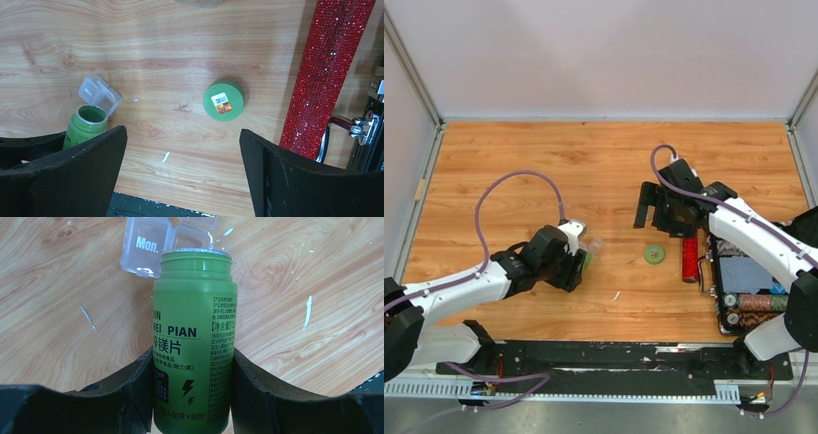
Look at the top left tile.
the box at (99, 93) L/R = left
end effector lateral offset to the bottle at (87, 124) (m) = 0.130 left
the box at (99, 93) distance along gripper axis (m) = 0.115
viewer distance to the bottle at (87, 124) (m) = 0.254
